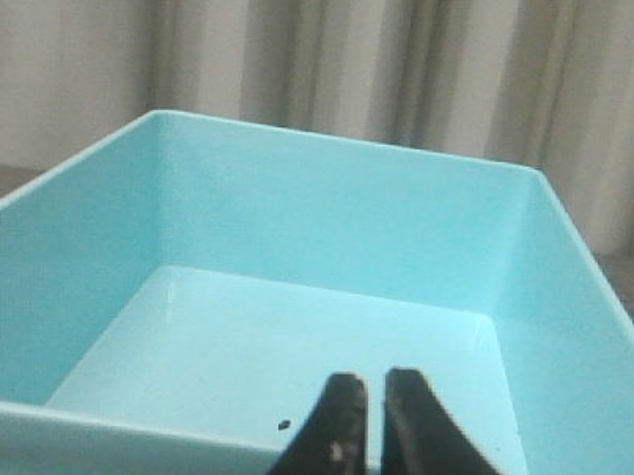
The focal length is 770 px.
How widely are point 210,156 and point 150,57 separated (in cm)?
20.8

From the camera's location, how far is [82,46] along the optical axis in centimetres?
62.3

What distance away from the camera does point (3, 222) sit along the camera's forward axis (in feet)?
0.990

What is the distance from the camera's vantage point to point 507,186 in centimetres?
46.6

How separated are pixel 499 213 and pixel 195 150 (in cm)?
19.0

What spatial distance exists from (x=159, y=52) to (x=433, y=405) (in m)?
0.598

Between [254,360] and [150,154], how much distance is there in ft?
0.448

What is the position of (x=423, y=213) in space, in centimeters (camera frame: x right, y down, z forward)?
(6.6, -1.5, 47.7)

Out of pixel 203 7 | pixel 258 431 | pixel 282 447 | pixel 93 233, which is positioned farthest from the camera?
pixel 203 7

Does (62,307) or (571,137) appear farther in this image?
(571,137)

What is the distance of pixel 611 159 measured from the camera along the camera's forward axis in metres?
0.649

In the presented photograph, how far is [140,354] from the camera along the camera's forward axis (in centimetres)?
40.3

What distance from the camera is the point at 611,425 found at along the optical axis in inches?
10.22

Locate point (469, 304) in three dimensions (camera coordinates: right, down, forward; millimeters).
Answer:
(99, 43, 495)

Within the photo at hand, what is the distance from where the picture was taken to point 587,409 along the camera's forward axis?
0.286m

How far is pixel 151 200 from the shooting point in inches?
18.52

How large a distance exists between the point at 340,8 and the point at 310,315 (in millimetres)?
282

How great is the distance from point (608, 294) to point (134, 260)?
269mm

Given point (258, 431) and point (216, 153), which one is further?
point (216, 153)

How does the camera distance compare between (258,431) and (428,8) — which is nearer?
(258,431)

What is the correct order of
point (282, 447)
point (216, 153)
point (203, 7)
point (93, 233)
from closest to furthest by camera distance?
point (282, 447)
point (93, 233)
point (216, 153)
point (203, 7)

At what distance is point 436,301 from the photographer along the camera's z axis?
0.497 metres

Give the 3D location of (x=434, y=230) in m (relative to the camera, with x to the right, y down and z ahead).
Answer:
(0.074, -0.004, 0.480)
